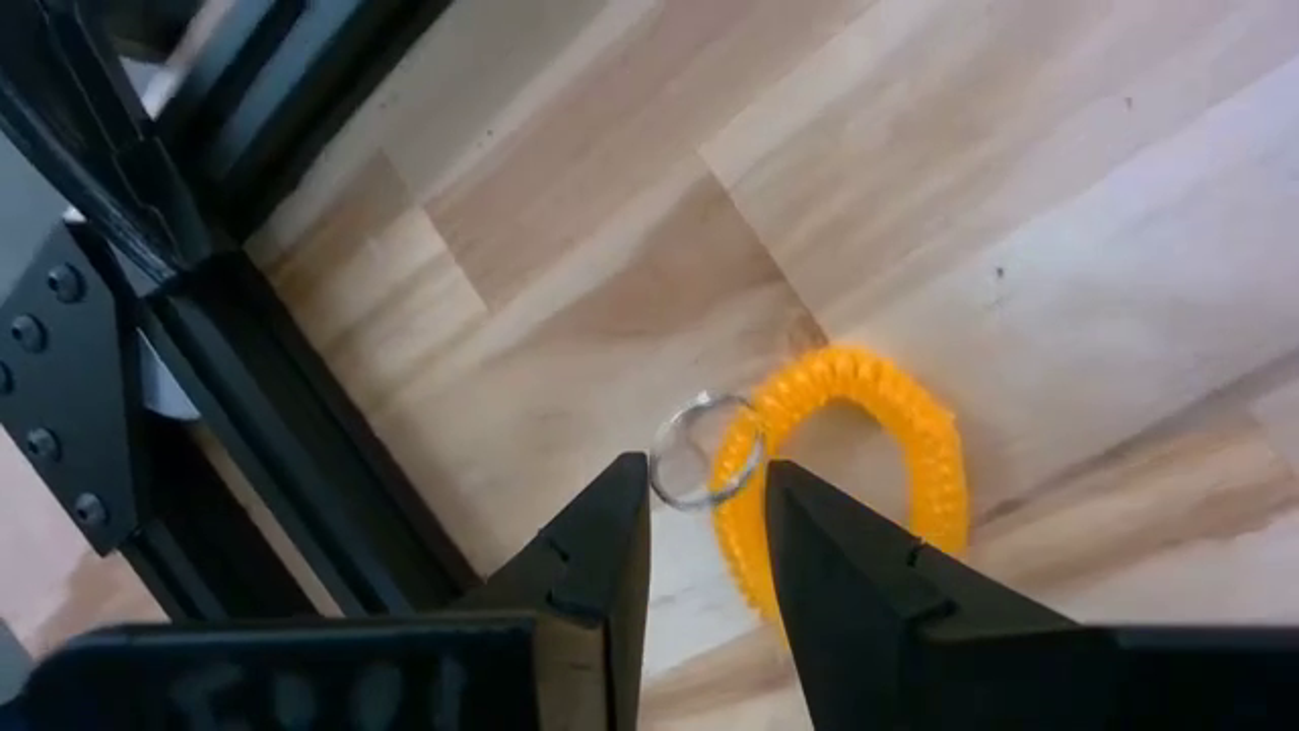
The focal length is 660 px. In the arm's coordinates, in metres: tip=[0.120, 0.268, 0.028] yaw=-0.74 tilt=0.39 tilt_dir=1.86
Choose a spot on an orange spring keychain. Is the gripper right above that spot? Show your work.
Orange spring keychain: pixel (863, 478)
Where the gripper would land: (740, 456)
Offset right in the picture ≈ 0.022 m
Offset up in the picture ≈ -0.004 m
Picture right, in the arm's axes = (cos(yaw), sin(yaw)) = (cos(-0.74), sin(-0.74)) = (0.738, -0.674)
Picture up, in the arm's axes = (-sin(yaw), cos(yaw)) = (0.674, 0.738)
Move = offset right × picture right + offset up × picture up = 0.022 × (0.738, -0.674) + (-0.004) × (0.674, 0.738) = (0.014, -0.018) m
New position = tip + move = (0.120, 0.268) + (0.014, -0.018) = (0.134, 0.250) m
Length of the move = √(0.014² + (-0.018)²) = 0.023 m
Lined up (within 0.02 m)? 0.023 ≥ 0.02, so no
